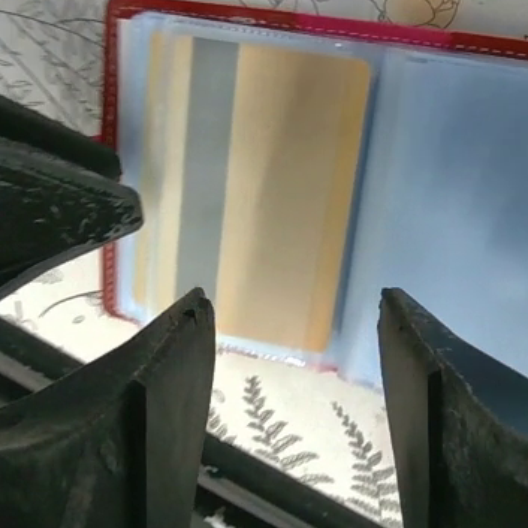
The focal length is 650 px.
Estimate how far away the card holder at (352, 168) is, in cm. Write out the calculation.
Real size ≈ 9.5 cm
Edge pixels: (337, 368), (379, 44)
Size in pixels = √((379 - 337)² + (368 - 44)²) = 327 px
Distance from the camera = focal length × real size / size in pixels = 650 × 9.5 / 327 = 18.9 cm
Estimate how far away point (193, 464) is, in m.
0.118
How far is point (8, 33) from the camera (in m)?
0.211
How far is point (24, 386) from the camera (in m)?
0.250
